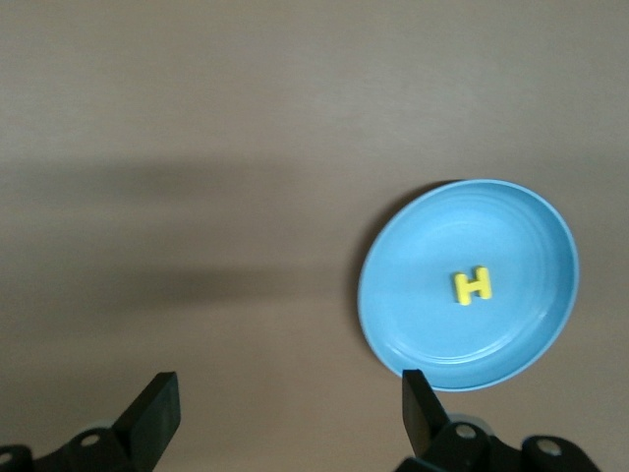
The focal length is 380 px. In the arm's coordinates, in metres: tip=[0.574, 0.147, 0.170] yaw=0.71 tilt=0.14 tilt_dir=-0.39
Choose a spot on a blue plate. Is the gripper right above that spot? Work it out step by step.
Blue plate: at (473, 334)
Going straight down, the gripper lands at: (289, 258)
Offset right in the image ≈ 0.173 m
Offset up in the image ≈ -0.081 m
Image right, in the arm's axes = (cos(yaw), sin(yaw)) = (cos(0.71), sin(0.71)) = (0.758, 0.652)
Image up, in the arm's axes = (-sin(yaw), cos(yaw)) = (-0.652, 0.758)
Move = offset right · image right + offset up · image up = 0.173 · (0.758, 0.652) + (-0.081) · (-0.652, 0.758) = (0.184, 0.051) m
New position = tip + move = (0.574, 0.147) + (0.184, 0.051) = (0.758, 0.198) m
Distance to move = √(0.184² + 0.051²) = 0.191 m
Lined up (within 0.02 m)? 0.191 ≥ 0.02, so no
